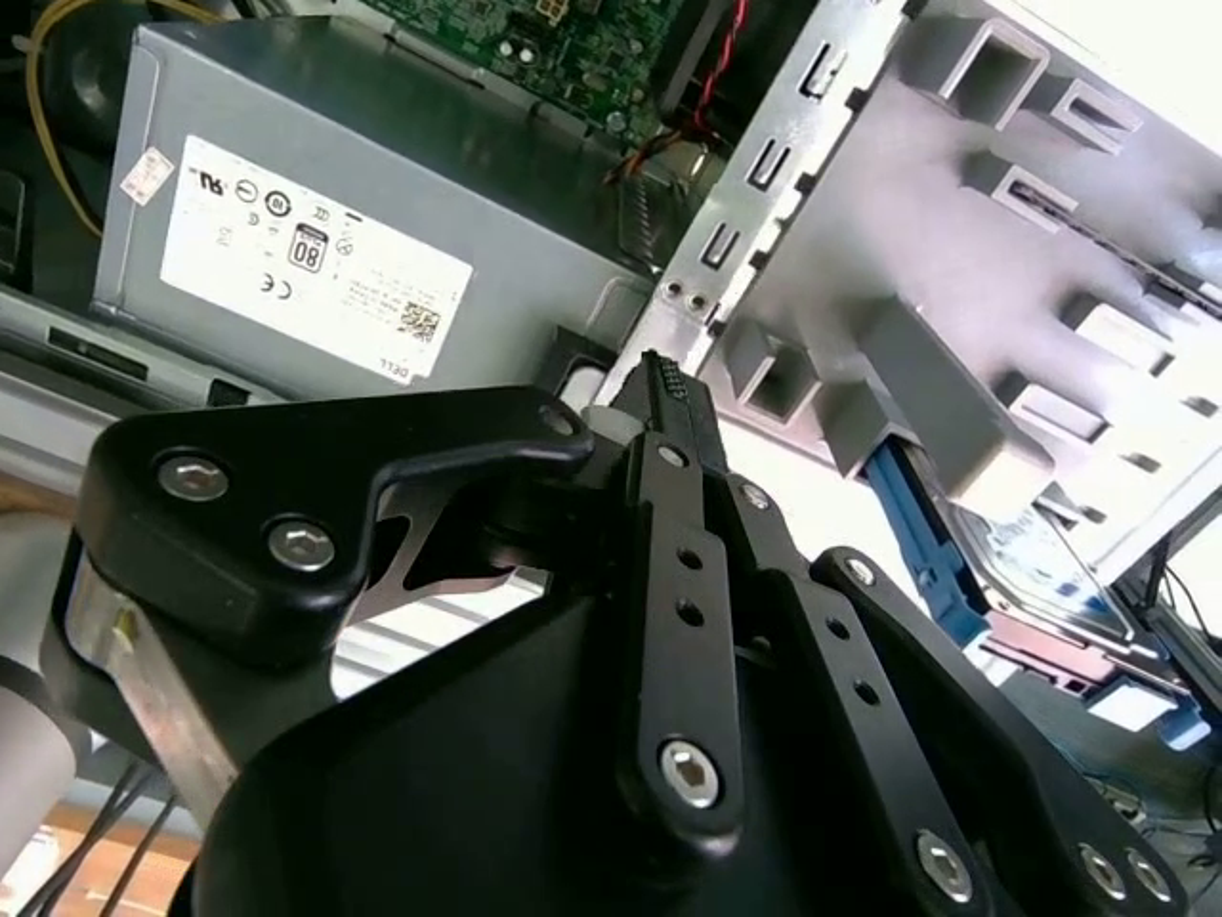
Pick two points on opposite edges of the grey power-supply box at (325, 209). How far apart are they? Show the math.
Physical span ≈ 13.8 cm
Edge pixels: (116, 175), (638, 262)
Apparent span = √((638 − 116)² + (262 − 175)²) = 529 px
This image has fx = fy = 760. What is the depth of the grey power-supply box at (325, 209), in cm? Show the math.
Depth = focal length × physical span ÷ apparent span = 760 × 13.8 ÷ 529 = 19.8 cm
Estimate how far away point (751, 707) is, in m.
0.088
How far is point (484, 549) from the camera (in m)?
0.111
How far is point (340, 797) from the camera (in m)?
0.058
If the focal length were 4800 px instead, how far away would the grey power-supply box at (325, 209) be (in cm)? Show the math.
Depth = focal length × physical span ÷ apparent span = 4800 × 13.8 ÷ 529 = 125.2 cm
